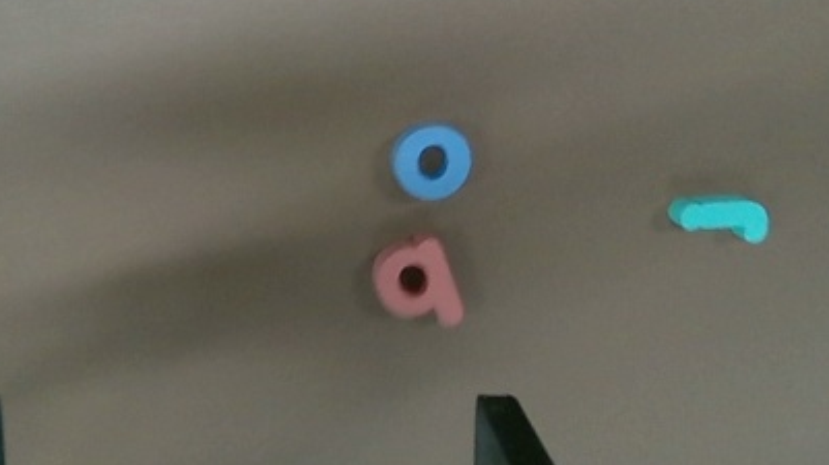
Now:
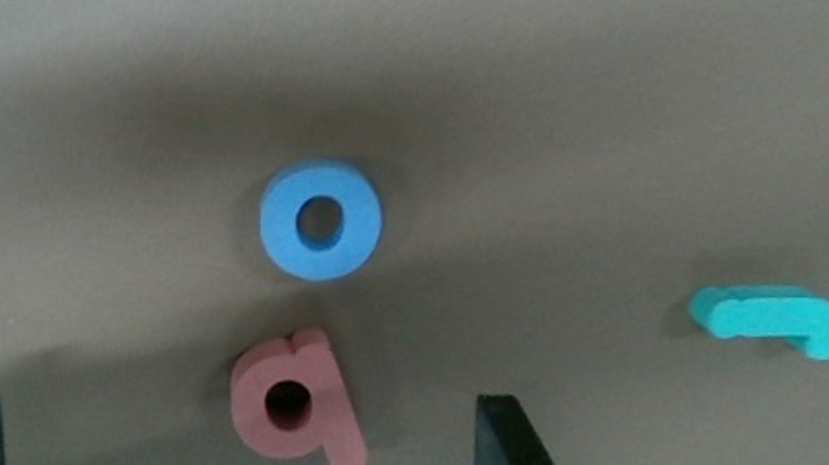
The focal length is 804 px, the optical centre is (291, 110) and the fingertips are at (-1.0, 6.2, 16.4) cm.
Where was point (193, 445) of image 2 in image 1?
[350, 310]
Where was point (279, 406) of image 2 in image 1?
[406, 282]
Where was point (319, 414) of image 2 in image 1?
[433, 286]
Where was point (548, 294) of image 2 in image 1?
[577, 205]
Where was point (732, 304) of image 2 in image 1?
[695, 208]
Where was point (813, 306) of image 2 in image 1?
[748, 207]
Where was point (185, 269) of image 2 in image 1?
[341, 196]
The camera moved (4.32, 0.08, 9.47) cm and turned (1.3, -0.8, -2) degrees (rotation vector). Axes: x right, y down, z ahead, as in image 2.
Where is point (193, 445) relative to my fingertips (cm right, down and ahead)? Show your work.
Match in image 1: (350, 310)
Lens distortion: small
With the camera's turn undone = (350, 310) rotated by (-1.3, 0.8, 2) degrees = (354, 332)
Parallax in x = 354 - 193 = 161 px
Pixels from centre = 354 - 291 = 63 px
Depth = (focal length × move right - pixels from centre × move ahead) / parallax = (804 × 4.32 - 63 × 9.47) / 161 = (3473.28 - 596.61) / 161 = 2876.67 / 161 = 17.9 cm
Right of the camera = (x - centre x) × depth / focal length = (193 - 291) × 17.9 / 804 = -2.2 cm
Down from the camera = (y - centre y) × depth / focal length = (445 - 110) × 17.9 / 804 = 7.5 cm
Offset = (right, down, depth) - fingertips = (-2.2, 7.5, 17.9) - (-1.0, 6.2, 16.4) = (-1.2, 1.3, 1.5) cm
Is that point where the fingertips would close? maybe
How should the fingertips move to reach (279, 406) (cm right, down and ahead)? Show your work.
Match in image 1: (406, 282)
Lens distortion: small
With the camera's turn undone = (406, 282) rotated by (-1.3, 0.8, 2) degrees = (412, 306)
Parallax in x = 412 - 279 = 133 px
Pixels from centre = 412 - 291 = 121 px
Depth = (focal length × move right - pixels from centre × move ahead) / parallax = (804 × 4.32 - 121 × 9.47) / 133 = (3473.28 - 1145.87) / 133 = 2327.41 / 133 = 17.5 cm
Right of the camera = (x - centre x) × depth / focal length = (279 - 291) × 17.5 / 804 = -0.3 cm
Down from the camera = (y - centre y) × depth / focal length = (406 - 110) × 17.5 / 804 = 6.4 cm
Offset = (right, down, depth) - fingertips = (-0.3, 6.4, 17.5) - (-1.0, 6.2, 16.4) = (0.7, 0.2, 1.1) cm
Is that point where the fingertips would close? maybe
